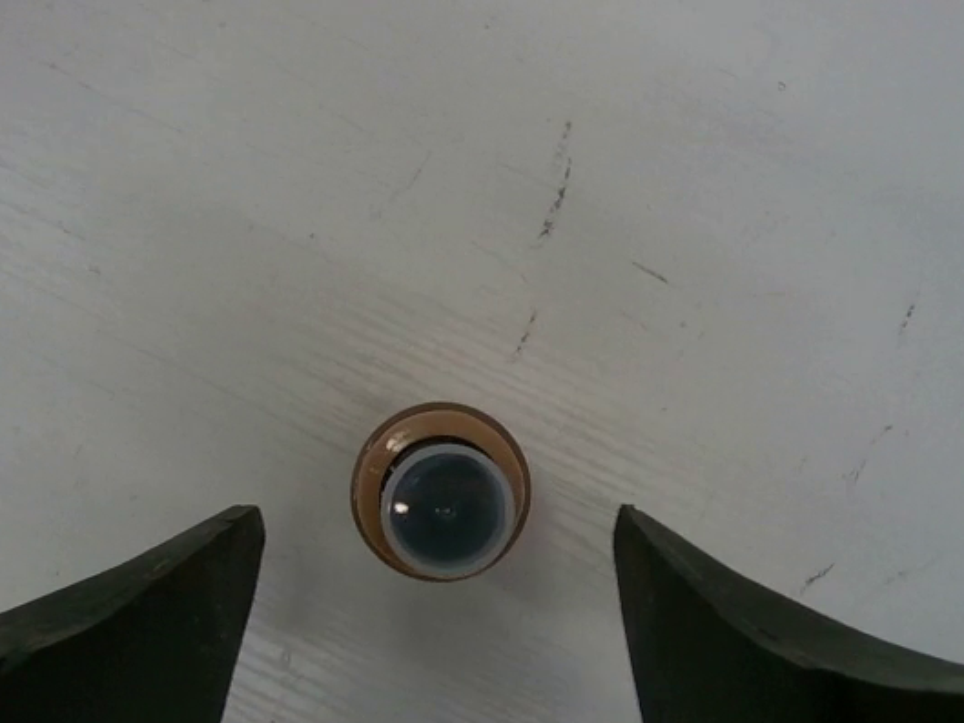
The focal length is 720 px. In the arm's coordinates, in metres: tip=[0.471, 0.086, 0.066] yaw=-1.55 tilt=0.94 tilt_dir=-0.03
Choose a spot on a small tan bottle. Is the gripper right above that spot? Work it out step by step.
Small tan bottle: pixel (440, 492)
Going straight down, the gripper lands at: (435, 527)
Gap right in the picture ≈ -0.001 m
Gap up in the picture ≈ 0.007 m
Picture right, in the arm's axes = (cos(yaw), sin(yaw)) = (cos(-1.55), sin(-1.55)) = (0.021, -1.000)
Picture up, in the arm's axes = (-sin(yaw), cos(yaw)) = (1.000, 0.021)
Move = gap right × picture right + gap up × picture up = -0.001 × (0.021, -1.000) + 0.007 × (1.000, 0.021) = (0.007, 0.001) m
Target = tip + move = (0.471, 0.086) + (0.007, 0.001) = (0.478, 0.087) m
Length of the move = √(0.007² + 0.001²) = 0.007 m
Lined up (within 0.02 m)? 0.007 < 0.02, so yes
